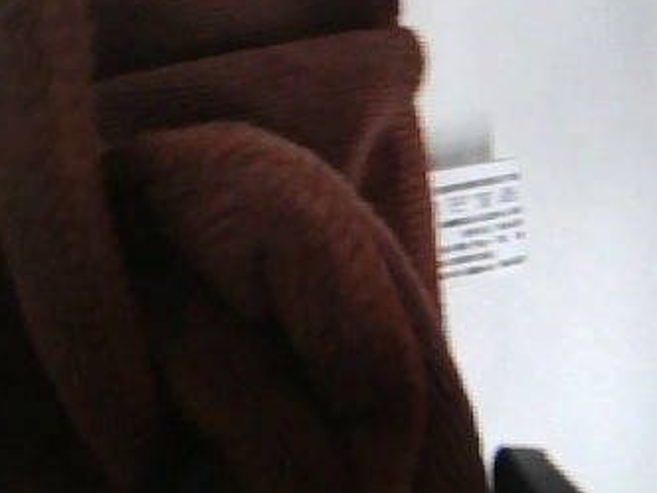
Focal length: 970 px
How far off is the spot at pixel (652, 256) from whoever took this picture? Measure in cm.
Close to 26.0 cm.
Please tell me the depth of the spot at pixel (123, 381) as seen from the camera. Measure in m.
Somewhere near 0.110 m.
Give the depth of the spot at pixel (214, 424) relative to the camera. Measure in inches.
About 4.2 in.
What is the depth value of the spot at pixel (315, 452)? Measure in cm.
10.7 cm or so.
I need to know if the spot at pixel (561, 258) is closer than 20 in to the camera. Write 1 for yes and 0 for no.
1
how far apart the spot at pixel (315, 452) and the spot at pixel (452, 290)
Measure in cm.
approx 11.9 cm
